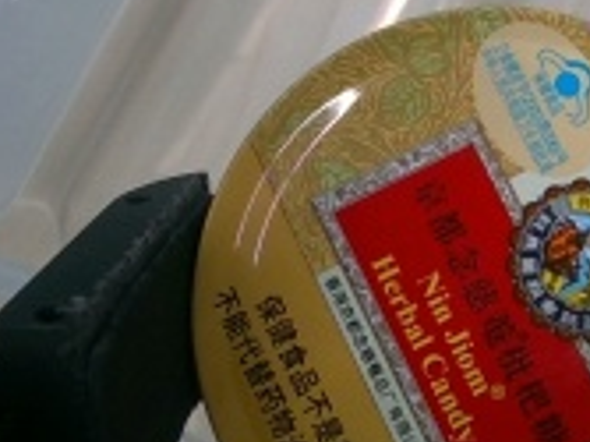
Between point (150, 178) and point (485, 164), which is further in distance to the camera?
point (150, 178)

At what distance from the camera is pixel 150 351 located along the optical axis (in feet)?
0.27

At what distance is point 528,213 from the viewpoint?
0.258 feet

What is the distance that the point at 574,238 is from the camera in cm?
7.8

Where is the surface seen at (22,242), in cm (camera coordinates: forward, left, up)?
(26.0, 8.4, -0.6)

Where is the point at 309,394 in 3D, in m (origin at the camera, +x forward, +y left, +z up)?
(0.084, -0.002, -0.018)

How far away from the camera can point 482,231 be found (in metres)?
0.08

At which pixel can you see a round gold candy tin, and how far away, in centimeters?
[503,312], 7.9 centimeters

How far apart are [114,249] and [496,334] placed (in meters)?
0.04

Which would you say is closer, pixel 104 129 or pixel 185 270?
pixel 185 270

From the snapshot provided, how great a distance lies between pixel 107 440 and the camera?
0.07m

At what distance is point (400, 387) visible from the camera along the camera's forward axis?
0.08 metres

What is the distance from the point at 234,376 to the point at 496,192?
3.5 centimetres

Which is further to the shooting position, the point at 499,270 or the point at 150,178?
the point at 150,178

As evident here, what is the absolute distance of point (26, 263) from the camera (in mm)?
258

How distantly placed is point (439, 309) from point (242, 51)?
19.0 cm

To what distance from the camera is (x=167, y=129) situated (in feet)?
0.84

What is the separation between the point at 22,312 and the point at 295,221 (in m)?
0.03
